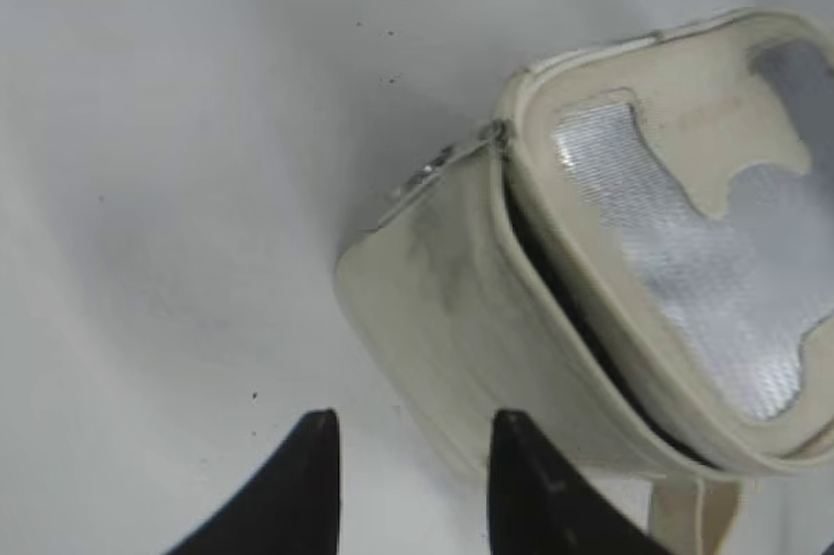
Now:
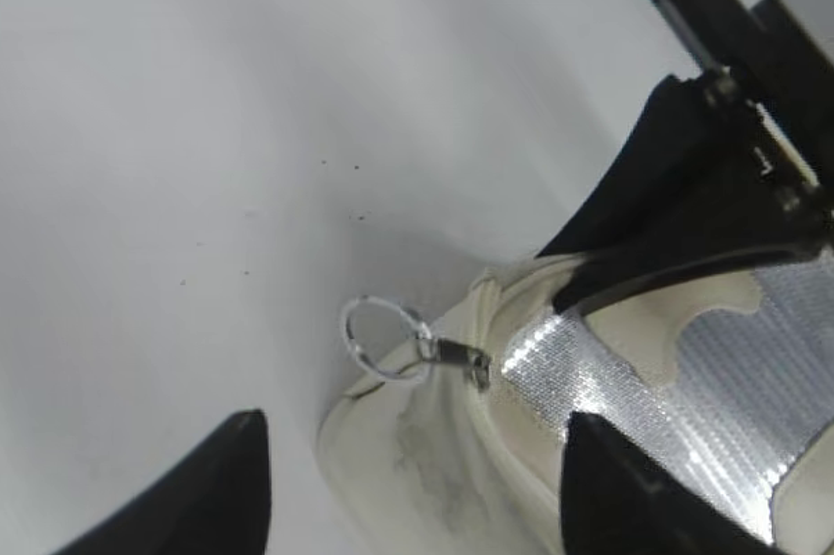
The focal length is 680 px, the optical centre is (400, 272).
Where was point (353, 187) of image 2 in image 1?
[389, 49]
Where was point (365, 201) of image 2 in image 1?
[399, 64]
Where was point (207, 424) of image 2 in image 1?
[229, 240]
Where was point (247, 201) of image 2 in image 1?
[283, 46]
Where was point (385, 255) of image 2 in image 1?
[414, 118]
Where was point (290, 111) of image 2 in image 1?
out of view
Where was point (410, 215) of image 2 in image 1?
[443, 84]
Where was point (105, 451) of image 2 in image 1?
[133, 248]
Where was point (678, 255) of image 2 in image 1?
moved
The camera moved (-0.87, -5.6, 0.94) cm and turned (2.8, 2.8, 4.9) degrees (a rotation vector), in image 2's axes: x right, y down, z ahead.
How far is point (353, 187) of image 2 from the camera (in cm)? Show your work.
Match in image 1: (389, 49)
Lens distortion: small
With the camera's turn undone = (389, 49) rotated by (-2.8, -2.8, -4.9) degrees = (339, 88)
Parallax in y = 88 - 187 = -99 px
Pixels from centre = 88 - 272 = -184 px
Depth = (focal length · move down - pixels from centre · move ahead) / parallax = (680 · (-5.6) - (-184) · 0.94) / (-99) = (-3808 - (-172.96)) / (-99) = -3635.04 / (-99) = 36.7 cm
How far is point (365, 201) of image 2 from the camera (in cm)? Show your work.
Match in image 1: (399, 64)
Lens distortion: small
With the camera's turn undone = (399, 64) rotated by (-2.8, -2.8, -4.9) degrees = (350, 102)
Parallax in y = 102 - 201 = -99 px
Pixels from centre = 102 - 272 = -170 px
Depth = (focal length · move down - pixels from centre · move ahead) / parallax = (680 · (-5.6) - (-170) · 0.94) / (-99) = (-3808 - (-159.8)) / (-99) = -3648.2 / (-99) = 36.9 cm
